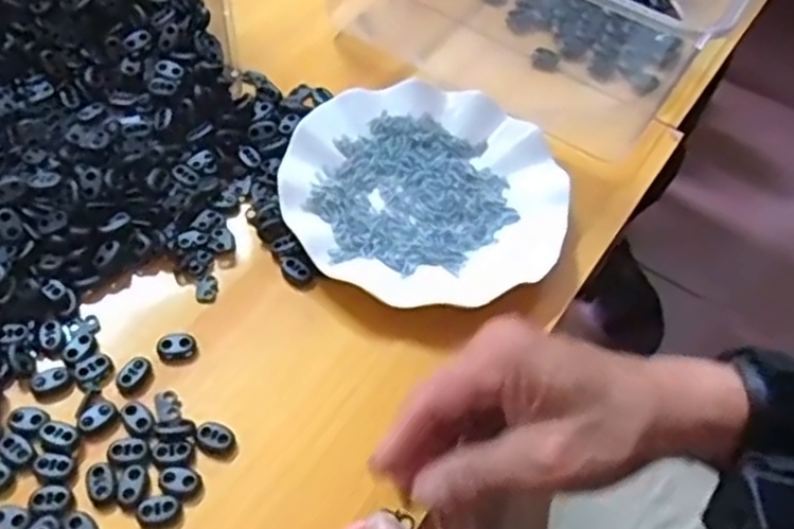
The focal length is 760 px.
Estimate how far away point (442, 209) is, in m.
0.490
